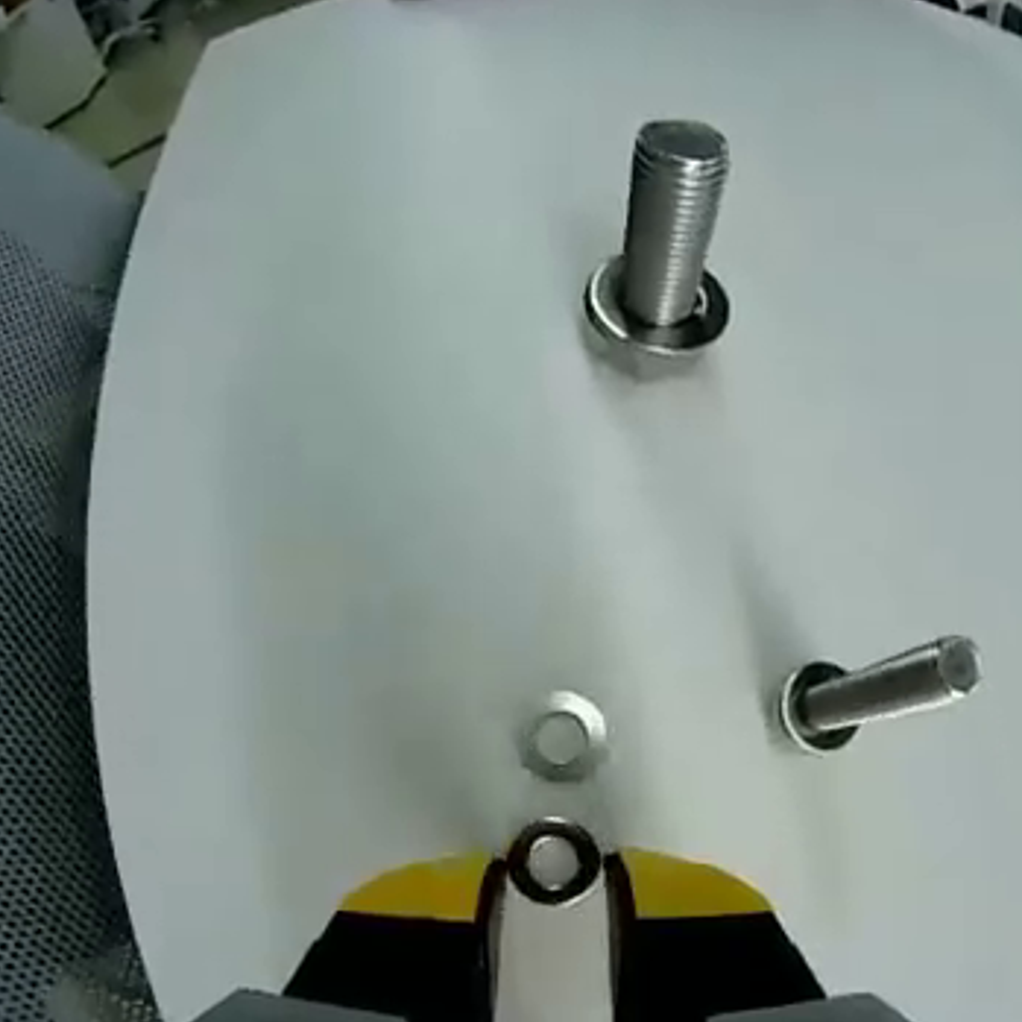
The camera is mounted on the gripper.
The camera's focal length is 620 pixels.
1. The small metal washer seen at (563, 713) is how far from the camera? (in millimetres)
131
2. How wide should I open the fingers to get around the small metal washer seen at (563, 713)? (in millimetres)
17
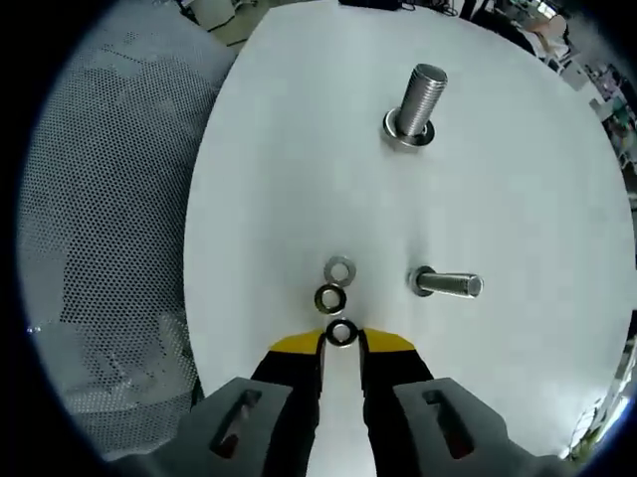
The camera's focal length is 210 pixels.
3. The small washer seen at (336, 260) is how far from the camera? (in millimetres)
128
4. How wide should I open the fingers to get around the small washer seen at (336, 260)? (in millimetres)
18
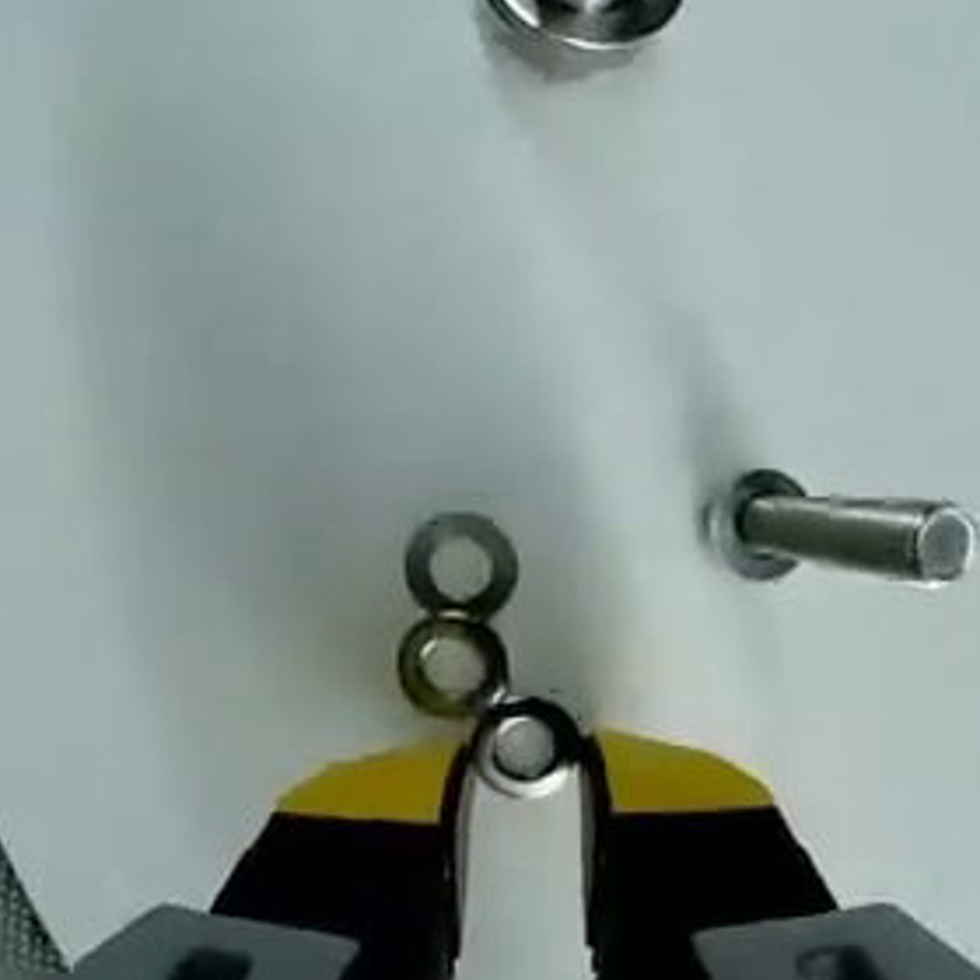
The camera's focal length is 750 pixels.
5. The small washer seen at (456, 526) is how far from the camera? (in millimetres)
125
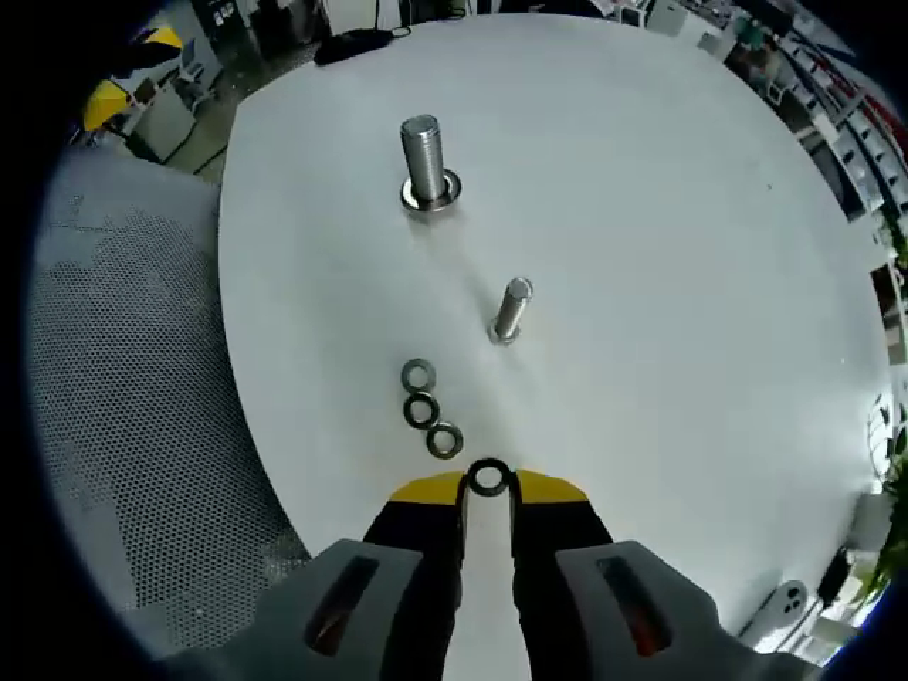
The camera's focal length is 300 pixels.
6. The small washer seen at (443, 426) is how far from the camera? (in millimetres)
150
